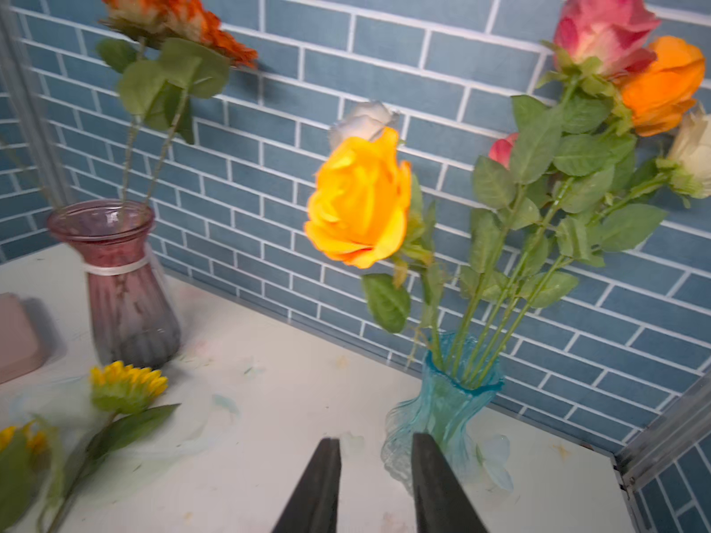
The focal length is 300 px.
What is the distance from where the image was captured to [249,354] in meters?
0.517

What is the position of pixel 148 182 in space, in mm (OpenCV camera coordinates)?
(-391, -148, 594)

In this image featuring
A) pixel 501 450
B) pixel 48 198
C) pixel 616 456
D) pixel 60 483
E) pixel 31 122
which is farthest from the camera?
pixel 48 198

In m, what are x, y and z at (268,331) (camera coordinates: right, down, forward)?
(-0.162, 0.115, 0.568)

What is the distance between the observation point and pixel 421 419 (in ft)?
1.080

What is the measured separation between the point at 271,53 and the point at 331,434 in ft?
1.639

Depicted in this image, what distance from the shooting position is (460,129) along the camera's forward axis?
376 mm

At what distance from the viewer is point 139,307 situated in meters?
0.413

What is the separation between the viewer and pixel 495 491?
39.5 cm

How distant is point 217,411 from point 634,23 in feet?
1.925

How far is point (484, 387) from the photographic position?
28.1 centimetres

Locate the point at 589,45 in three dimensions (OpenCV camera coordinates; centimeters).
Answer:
(19.3, -17.0, 24.4)

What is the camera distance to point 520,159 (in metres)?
0.268

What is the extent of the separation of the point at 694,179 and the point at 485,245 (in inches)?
7.71

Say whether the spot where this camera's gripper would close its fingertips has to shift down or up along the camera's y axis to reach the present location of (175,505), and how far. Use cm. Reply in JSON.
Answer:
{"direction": "down", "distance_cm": 19.4}

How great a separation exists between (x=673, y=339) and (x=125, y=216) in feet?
2.424

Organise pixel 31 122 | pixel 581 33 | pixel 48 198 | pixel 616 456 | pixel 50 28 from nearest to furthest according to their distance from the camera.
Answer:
pixel 581 33, pixel 616 456, pixel 50 28, pixel 31 122, pixel 48 198

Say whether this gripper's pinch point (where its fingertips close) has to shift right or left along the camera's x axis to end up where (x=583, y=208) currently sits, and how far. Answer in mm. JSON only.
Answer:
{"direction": "right", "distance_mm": 216}

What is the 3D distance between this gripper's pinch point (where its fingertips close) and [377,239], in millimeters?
98

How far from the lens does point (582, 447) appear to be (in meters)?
0.470

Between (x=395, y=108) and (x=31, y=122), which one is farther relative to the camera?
(x=31, y=122)

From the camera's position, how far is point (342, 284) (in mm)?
540

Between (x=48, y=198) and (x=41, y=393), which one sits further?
(x=48, y=198)

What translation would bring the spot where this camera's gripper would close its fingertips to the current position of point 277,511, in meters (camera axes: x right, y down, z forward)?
(-0.094, 0.212, 0.250)

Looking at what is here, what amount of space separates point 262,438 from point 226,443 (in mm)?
45

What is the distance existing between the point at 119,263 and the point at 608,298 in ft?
2.073
